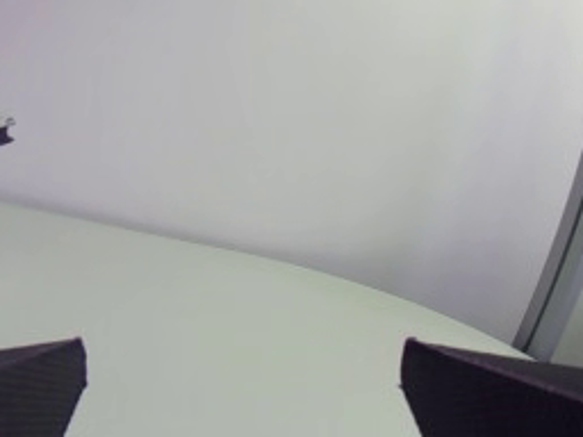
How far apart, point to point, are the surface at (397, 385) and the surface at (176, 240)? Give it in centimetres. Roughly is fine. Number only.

42

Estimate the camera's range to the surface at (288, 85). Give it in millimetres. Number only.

777

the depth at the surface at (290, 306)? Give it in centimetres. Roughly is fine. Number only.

65

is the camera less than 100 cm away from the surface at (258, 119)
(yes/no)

Yes.

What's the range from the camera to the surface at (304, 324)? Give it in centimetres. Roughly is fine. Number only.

61

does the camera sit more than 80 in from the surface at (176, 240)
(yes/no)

No.

